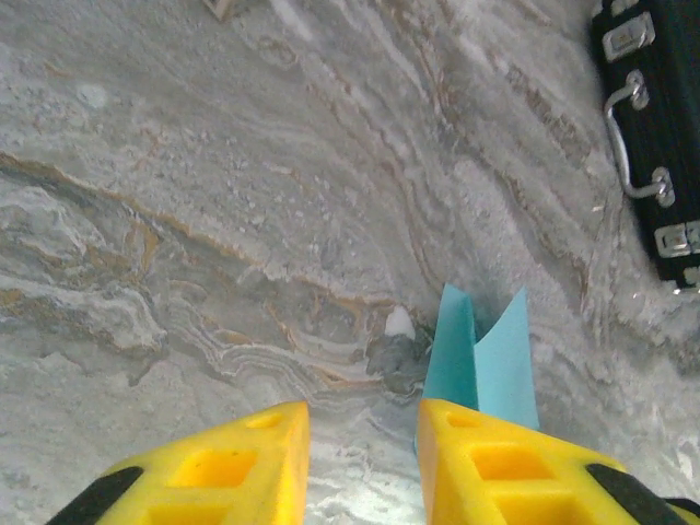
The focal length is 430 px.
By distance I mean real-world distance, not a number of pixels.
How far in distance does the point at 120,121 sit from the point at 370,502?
0.687ft

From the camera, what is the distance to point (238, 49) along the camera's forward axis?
0.213 metres

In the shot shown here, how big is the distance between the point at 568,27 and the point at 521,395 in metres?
0.358

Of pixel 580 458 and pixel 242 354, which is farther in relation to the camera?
pixel 242 354

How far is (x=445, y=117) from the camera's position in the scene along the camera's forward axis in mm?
291

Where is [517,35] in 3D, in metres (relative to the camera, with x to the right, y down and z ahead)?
(0.138, -0.193, 0.360)

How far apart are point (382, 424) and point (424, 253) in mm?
101

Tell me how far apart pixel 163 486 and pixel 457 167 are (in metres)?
0.266

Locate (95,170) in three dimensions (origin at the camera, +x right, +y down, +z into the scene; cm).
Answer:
(-10.3, -3.7, 16.9)

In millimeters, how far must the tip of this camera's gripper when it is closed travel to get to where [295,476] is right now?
20

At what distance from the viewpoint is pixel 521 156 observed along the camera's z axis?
13.12 inches

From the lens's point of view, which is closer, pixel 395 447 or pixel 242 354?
pixel 242 354

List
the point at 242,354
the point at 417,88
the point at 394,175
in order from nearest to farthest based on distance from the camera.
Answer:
the point at 242,354, the point at 394,175, the point at 417,88

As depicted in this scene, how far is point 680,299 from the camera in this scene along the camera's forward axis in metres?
0.456

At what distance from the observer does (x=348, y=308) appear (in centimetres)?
22.3

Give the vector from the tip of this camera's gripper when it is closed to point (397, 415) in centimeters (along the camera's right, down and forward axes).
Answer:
(2.1, 4.6, 13.6)

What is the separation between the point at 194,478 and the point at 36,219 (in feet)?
0.445

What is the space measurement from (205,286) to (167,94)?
8.7cm

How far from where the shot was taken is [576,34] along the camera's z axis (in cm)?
42.2

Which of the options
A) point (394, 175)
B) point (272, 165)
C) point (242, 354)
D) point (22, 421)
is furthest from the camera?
point (394, 175)

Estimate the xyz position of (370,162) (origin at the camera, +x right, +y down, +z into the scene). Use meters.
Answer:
(0.009, -0.058, 0.248)

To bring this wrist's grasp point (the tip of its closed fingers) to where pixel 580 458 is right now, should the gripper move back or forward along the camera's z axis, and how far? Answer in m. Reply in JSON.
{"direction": "back", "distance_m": 0.028}

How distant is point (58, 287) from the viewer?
0.156m

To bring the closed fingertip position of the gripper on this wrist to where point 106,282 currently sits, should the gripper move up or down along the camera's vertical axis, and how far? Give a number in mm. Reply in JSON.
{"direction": "up", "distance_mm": 27}

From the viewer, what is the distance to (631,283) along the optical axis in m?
0.400

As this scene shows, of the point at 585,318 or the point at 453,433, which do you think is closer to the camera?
the point at 453,433

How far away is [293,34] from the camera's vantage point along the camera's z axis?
0.233m
